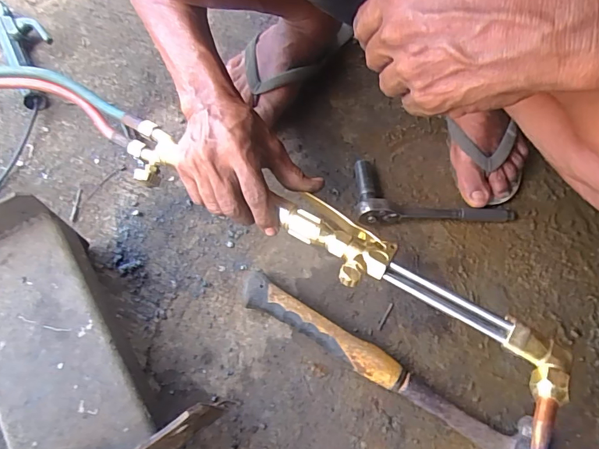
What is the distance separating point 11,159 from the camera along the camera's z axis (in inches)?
20.76

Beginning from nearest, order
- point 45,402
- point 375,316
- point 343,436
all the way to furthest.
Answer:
point 45,402 < point 343,436 < point 375,316

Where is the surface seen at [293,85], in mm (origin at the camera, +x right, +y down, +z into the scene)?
(-7, -172, 556)

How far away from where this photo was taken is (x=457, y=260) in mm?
519

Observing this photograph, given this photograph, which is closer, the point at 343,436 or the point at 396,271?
the point at 396,271

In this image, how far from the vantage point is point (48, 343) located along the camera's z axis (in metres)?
0.353

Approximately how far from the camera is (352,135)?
58.1 cm

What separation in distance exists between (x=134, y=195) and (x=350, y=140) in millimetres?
275

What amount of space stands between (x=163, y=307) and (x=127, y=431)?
157mm

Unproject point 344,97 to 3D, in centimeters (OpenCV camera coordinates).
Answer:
(6.2, -17.3, 61.0)

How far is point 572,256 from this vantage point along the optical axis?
0.534 meters

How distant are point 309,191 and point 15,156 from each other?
36.2 centimetres

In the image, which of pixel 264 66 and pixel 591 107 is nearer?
pixel 591 107

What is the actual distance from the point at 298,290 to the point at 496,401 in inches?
9.26

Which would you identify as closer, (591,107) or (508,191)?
(591,107)

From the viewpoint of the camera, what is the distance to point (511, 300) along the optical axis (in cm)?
50.2

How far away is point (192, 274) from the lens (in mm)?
487

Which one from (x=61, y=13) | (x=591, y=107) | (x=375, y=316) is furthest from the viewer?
(x=61, y=13)

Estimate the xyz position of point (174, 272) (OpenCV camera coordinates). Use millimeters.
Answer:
(-137, 52, 485)

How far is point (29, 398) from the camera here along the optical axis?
0.337m

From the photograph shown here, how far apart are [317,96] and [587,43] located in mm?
416

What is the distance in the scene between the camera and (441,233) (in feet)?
1.746

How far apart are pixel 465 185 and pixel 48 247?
0.451 meters
